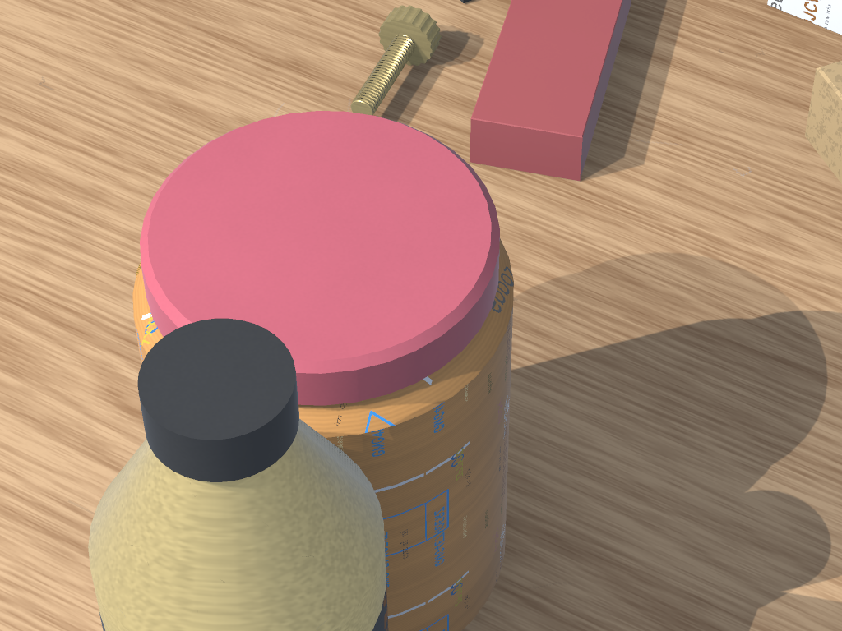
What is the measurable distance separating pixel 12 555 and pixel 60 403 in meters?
0.05

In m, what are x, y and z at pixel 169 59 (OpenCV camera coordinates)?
(-0.083, -0.085, 0.723)

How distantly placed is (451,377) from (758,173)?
0.740 feet

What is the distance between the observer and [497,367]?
507 mm

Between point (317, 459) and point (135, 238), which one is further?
point (135, 238)

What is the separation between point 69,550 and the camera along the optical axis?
593mm

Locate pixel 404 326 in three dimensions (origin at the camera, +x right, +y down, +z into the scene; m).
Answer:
(-0.004, 0.002, 0.479)

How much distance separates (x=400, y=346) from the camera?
475 mm

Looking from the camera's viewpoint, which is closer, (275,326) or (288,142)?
(275,326)

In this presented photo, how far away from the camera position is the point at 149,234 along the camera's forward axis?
498 mm

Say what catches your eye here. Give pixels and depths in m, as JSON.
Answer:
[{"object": "bolt", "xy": [401, 47], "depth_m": 0.707}]

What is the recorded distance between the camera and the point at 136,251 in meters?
0.67

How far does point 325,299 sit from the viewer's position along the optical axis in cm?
48.4

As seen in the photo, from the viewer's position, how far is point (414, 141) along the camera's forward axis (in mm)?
517

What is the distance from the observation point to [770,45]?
2.379ft

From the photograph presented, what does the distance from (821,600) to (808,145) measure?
6.81 inches

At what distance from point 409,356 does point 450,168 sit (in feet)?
0.18

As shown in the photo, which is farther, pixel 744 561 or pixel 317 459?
pixel 744 561
